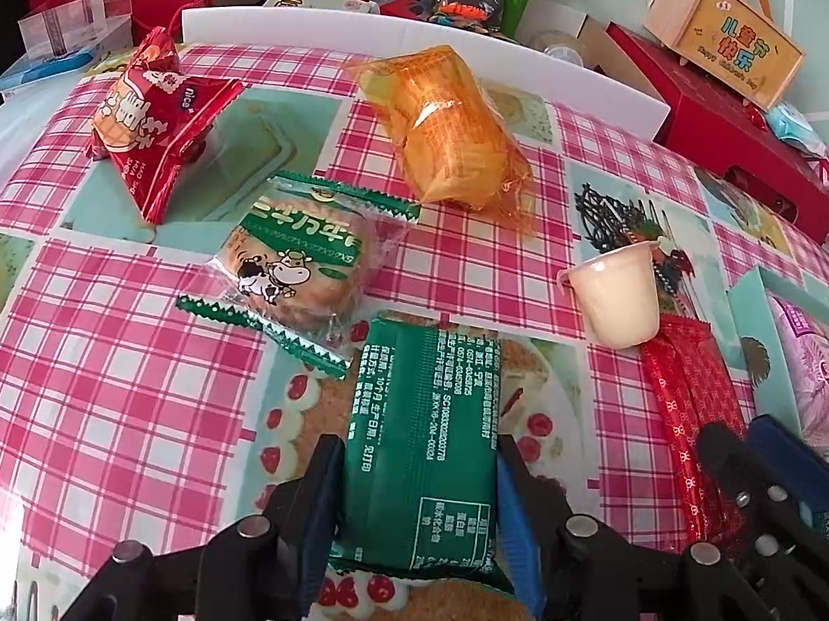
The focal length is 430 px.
the orange bag-the green foil snack packet at column 419, row 457 closer to camera: the green foil snack packet
the orange bag at column 454, row 147 → the green foil snack packet at column 419, row 457 length: 121 millimetres
the green foil snack packet at column 419, row 457 width estimate: 39 millimetres
